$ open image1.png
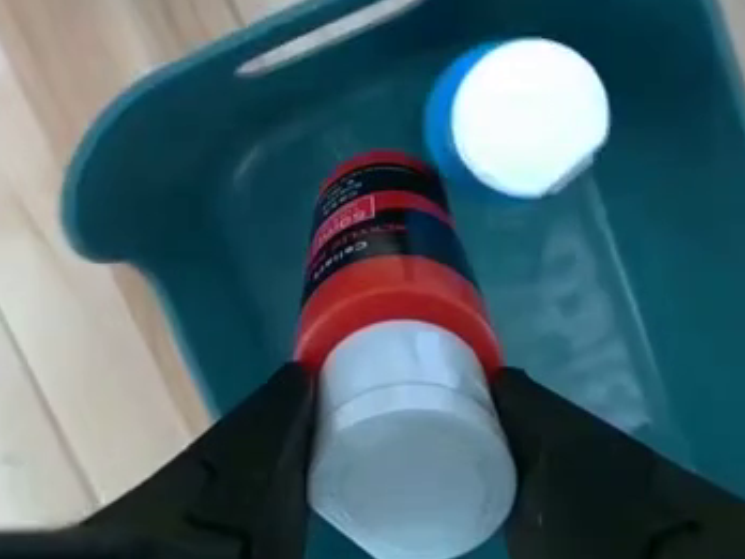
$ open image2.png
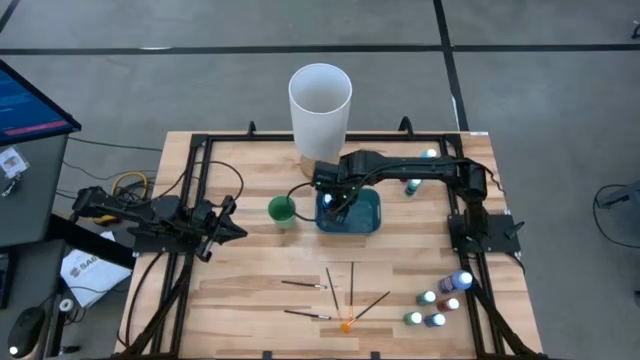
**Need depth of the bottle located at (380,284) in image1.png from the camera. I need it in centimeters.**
Approx. 10.6 cm.

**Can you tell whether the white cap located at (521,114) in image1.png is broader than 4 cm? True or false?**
False.

